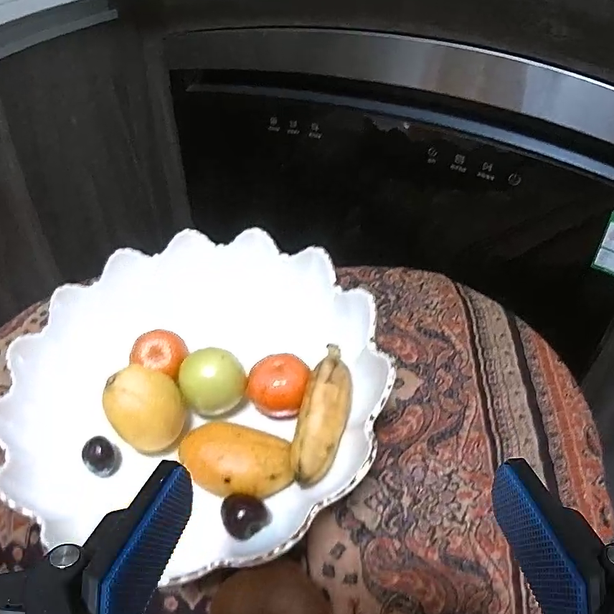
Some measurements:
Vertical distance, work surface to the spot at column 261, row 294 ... 34 millimetres.
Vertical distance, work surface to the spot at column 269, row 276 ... 46 millimetres.
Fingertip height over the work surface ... 151 millimetres.
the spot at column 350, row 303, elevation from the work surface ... 61 millimetres.
